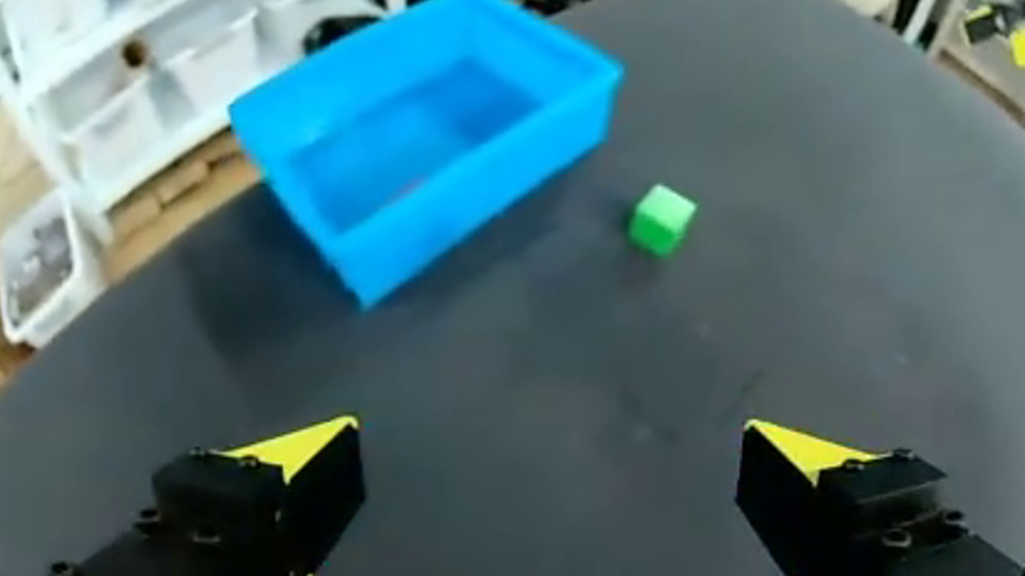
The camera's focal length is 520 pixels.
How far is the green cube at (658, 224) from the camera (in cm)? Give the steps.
Actual span ≈ 4.2 cm
Opposite edges: (646, 250), (674, 192)
Apparent span = √((674 - 646)² + (250 - 192)²) = 64 px
Depth = focal length × actual span / apparent span = 520 × 4.2 / 64 = 34.1 cm
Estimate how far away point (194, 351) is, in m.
0.274
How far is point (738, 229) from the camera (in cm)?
36.0
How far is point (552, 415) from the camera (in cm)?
27.4
